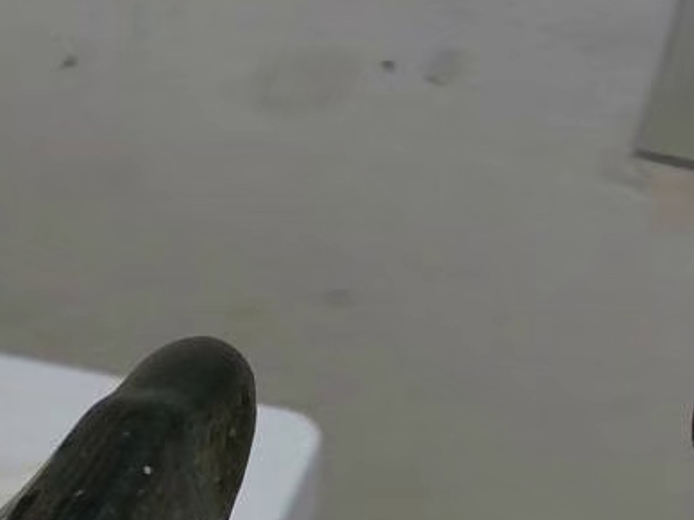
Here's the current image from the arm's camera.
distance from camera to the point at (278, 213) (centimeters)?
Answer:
about 56.0 centimeters
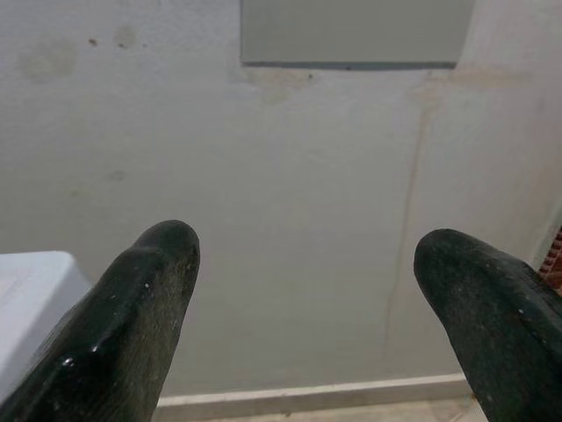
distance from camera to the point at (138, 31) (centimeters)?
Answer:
about 42.5 centimeters
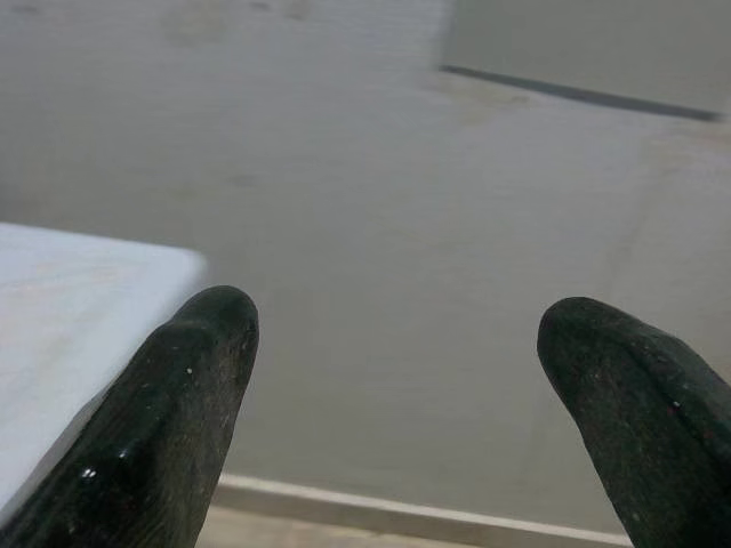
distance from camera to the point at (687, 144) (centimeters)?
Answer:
about 48.6 centimeters
